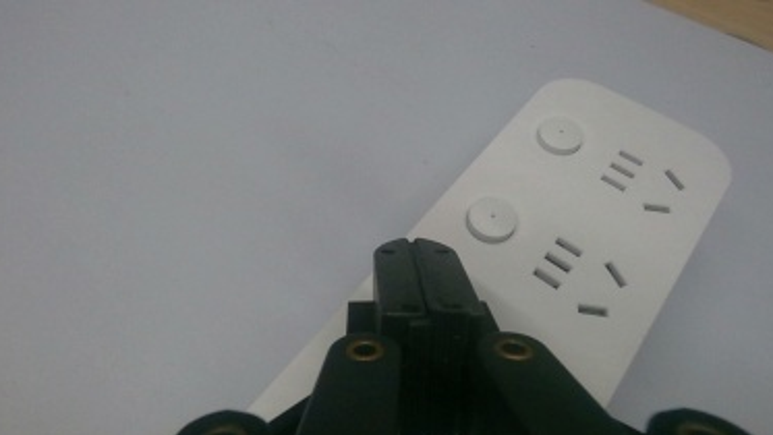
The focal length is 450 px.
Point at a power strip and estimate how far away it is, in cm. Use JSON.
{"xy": [570, 216], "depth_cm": 13.4}
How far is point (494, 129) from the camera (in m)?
0.192
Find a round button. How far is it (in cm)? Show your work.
Location: (492, 218)
Edges: (474, 202), (509, 238)
Span in the image = √((509 − 474)² + (238 − 202)²) = 50 px
Real span ≈ 1.5 cm
Depth = focal length × real span / span in the image = 450 × 1.5 / 50 = 13.5 cm
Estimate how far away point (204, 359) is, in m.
0.146
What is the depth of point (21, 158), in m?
0.187
